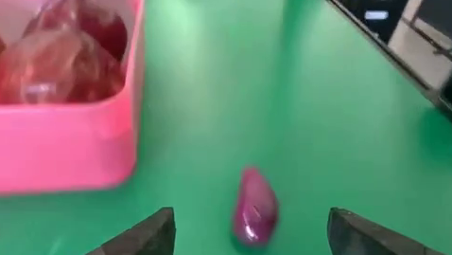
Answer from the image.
- the red apple at (67, 11) lateral offset (centimetres; count right as positive): -13.4
- the red apple at (67, 11) offset above or below gripper aim (wrist camera) (centimetres; positive means down): -8.8
- jaw alignment to the pink tray at (0, 150) (centimetres; positive means right and down): -12.5, -1.1
